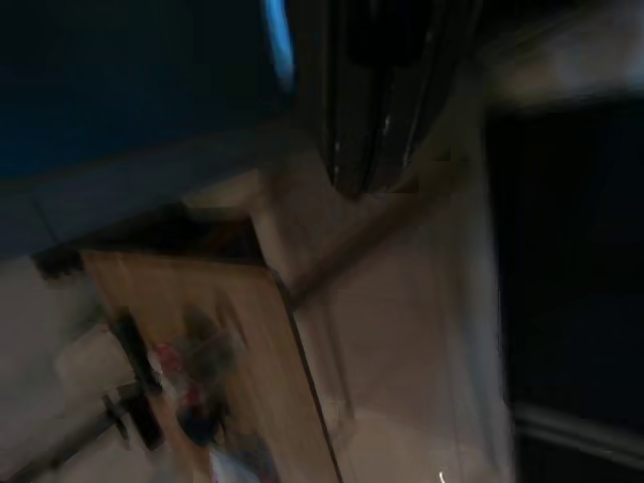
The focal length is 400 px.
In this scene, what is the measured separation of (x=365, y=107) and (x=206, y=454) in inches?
36.80

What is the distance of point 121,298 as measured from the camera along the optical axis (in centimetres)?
91.6

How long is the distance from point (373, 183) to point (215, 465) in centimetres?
86.9

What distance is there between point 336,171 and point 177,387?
56.6 cm

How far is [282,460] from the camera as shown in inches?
28.82

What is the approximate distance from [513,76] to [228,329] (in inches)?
31.73

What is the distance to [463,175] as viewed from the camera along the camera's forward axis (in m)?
1.02

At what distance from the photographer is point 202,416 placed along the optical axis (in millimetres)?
766

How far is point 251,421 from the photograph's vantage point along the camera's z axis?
2.426 feet

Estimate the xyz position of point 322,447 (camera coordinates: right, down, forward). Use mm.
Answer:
(1, 314, 624)

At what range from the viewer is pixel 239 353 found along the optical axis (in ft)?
2.11

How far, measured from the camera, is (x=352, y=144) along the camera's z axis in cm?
8.1

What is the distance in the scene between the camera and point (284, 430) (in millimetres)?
676

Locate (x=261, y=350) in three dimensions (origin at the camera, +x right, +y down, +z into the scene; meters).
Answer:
(-0.093, 0.158, 0.614)

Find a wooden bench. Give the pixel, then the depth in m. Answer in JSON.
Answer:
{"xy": [270, 382], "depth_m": 0.638}
